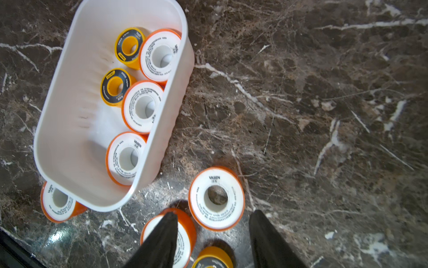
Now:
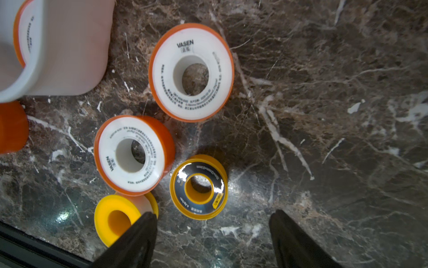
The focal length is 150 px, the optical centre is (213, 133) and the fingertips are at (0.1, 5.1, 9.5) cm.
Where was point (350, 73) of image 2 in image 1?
[326, 210]
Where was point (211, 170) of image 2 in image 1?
[222, 265]
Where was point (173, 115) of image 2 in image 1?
[200, 222]
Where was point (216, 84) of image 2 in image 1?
[232, 207]
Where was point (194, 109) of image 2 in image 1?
[215, 221]
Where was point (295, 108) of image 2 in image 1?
[287, 226]
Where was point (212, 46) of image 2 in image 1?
[231, 183]
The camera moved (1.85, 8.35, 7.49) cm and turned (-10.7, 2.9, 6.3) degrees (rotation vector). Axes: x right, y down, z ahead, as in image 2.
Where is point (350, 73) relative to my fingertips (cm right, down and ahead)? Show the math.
Match in image 1: (326, 210)
Lens distortion: small, but non-square pixels can throw off triangulation
Depth by eye ≈ 12.8 cm
Right of the camera ≈ 11.8 cm
Down from the camera ≈ -4.7 cm
Offset = (right, down, depth) − fingertips = (11.8, -4.7, 12.8) − (0.1, 5.1, 9.5) = (11.7, -9.8, 3.3) cm
If I closed now, would that point be between the fingertips? no
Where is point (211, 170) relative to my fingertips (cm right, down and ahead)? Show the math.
Match in image 1: (222, 265)
Lens distortion: small, but non-square pixels can throw off triangulation
Depth by eye ≈ 13.9 cm
Right of the camera ≈ -0.1 cm
Down from the camera ≈ 3.2 cm
Offset = (right, down, depth) − fingertips = (-0.1, 3.2, 13.9) − (0.1, 5.1, 9.5) = (-0.2, -1.9, 4.4) cm
If I closed now, would that point be between the fingertips? no
